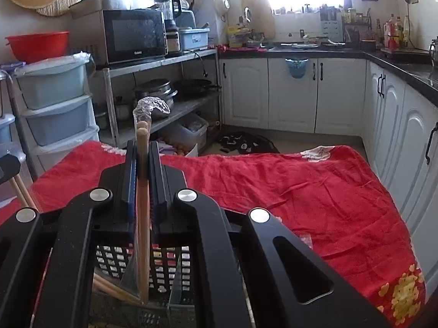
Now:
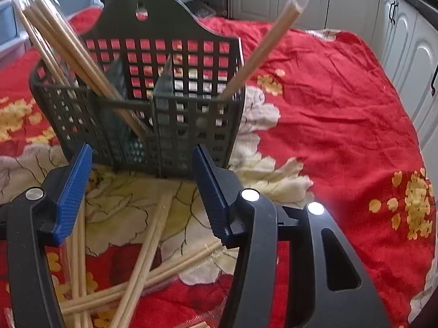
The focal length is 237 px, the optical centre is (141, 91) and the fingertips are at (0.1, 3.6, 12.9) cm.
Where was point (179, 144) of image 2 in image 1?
[188, 309]
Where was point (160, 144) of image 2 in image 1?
[170, 312]
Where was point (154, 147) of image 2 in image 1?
[165, 315]
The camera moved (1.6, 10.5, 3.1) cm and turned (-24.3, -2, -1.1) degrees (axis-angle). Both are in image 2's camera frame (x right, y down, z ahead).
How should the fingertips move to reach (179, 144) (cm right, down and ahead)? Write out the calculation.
Same point in image 1: (188, 309)
Lens distortion: too large to triangulate
Estimated depth: about 18.4 cm
Right of the camera: about 3.0 cm
Down from the camera: about 4.3 cm
From the fingertips = (right, down, depth) - fingertips = (3.0, 4.3, 18.4) - (0.1, 3.6, 12.9) = (2.9, 0.7, 5.5) cm
Between the fingers? no
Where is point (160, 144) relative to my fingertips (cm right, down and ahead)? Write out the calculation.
Same point in image 1: (170, 312)
Lens distortion: too large to triangulate
Estimated depth: about 18.9 cm
Right of the camera = (x - centre x) * depth / focal length = (160 - 141) * 18.9 / 237 = 1.5 cm
Down from the camera = (y - centre y) * depth / focal length = (144 - 91) * 18.9 / 237 = 4.2 cm
From the fingertips = (right, down, depth) - fingertips = (1.5, 4.2, 18.9) - (0.1, 3.6, 12.9) = (1.4, 0.6, 6.0) cm
Between the fingers? no
